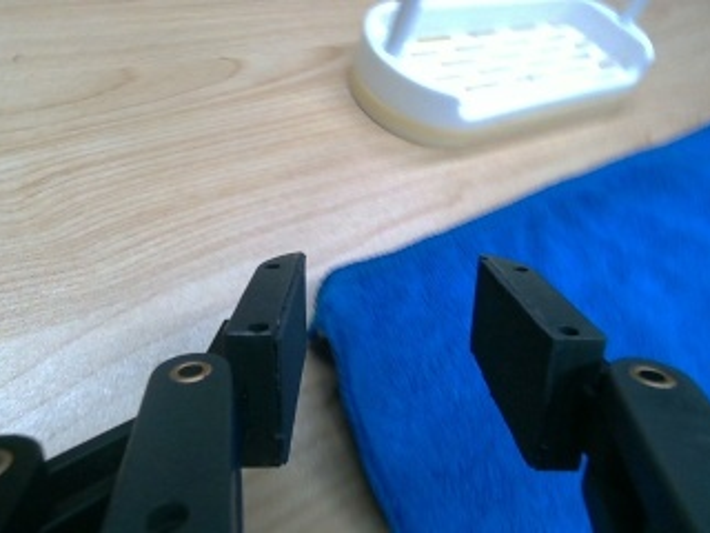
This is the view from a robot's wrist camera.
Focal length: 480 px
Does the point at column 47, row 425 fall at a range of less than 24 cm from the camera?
yes
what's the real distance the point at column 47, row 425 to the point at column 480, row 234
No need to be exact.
Roughly 14 cm.
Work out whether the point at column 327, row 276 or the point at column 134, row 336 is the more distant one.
That would be the point at column 327, row 276.
